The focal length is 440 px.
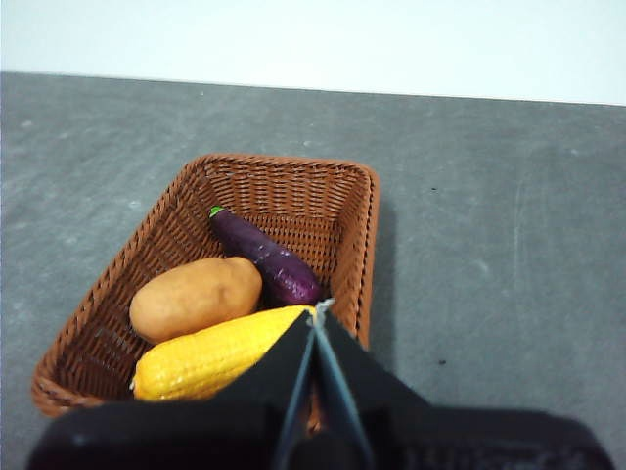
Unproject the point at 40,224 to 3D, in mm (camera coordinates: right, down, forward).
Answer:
(-293, -9, 464)

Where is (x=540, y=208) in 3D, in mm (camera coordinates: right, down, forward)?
(241, -28, 487)

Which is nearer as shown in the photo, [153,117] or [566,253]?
[566,253]

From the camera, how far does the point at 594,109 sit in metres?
0.687

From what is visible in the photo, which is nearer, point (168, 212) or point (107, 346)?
point (107, 346)

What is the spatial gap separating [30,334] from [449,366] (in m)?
0.331

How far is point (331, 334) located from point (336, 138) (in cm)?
53.4

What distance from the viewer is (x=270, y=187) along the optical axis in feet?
1.491

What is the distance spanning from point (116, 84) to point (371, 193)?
1.925 ft

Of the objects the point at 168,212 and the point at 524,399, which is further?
the point at 168,212

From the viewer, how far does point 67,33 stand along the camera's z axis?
0.758 meters

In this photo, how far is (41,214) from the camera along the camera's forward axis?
0.478 meters

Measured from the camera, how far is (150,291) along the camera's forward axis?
0.974 ft

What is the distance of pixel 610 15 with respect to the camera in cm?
61.7

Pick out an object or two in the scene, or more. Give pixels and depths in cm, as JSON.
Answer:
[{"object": "basket", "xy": [293, 196], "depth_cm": 45.5}, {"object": "potato", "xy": [196, 297], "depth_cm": 29.5}, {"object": "eggplant", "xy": [264, 257], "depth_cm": 35.0}, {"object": "bumpy yellow vegetable", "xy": [210, 354], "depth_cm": 27.8}]

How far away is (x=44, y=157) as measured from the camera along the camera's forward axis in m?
0.575

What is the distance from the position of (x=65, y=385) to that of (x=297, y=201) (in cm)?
26.4

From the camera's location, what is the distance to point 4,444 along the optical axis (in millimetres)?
286
